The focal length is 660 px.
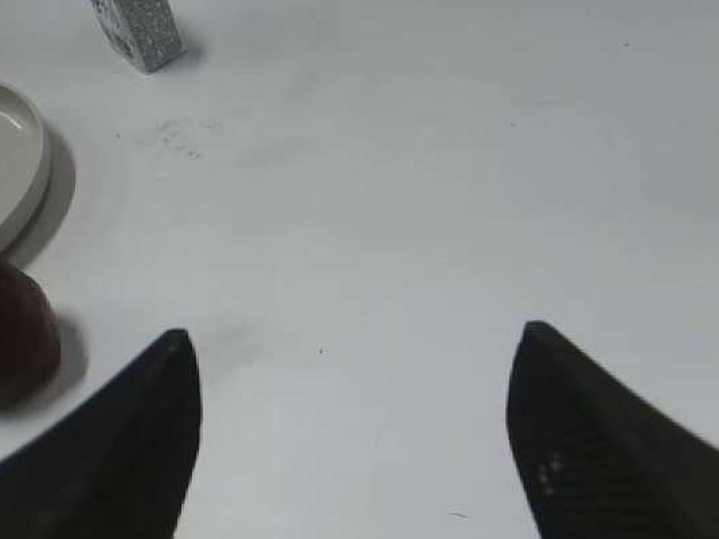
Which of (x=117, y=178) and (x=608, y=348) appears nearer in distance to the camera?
(x=608, y=348)

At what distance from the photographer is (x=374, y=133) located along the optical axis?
1.493 ft

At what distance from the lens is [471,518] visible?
30.1 centimetres

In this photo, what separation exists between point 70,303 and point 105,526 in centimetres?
35.2

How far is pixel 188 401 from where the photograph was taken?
114 mm

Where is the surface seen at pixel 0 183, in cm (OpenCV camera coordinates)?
(-23.7, -5.7, 43.8)

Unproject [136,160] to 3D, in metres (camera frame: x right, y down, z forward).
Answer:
(-0.156, -0.077, 0.462)

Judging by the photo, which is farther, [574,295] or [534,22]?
[534,22]

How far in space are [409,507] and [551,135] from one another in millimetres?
256

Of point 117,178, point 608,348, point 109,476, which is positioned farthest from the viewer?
point 117,178

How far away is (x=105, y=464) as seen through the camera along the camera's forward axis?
8.0cm

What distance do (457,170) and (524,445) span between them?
0.326 m

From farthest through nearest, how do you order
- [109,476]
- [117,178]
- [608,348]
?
[117,178] → [608,348] → [109,476]

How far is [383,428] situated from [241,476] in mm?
73

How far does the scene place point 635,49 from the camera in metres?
0.469

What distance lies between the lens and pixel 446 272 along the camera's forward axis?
1.239ft

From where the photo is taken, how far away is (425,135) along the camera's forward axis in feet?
1.459

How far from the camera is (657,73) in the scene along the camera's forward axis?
1.485ft

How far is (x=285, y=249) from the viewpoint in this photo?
1.332 ft

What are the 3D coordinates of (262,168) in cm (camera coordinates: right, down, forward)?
(-6.6, -6.9, 44.8)

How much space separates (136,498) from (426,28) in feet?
1.590

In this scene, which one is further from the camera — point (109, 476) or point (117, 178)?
point (117, 178)

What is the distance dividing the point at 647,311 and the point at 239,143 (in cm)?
28.5
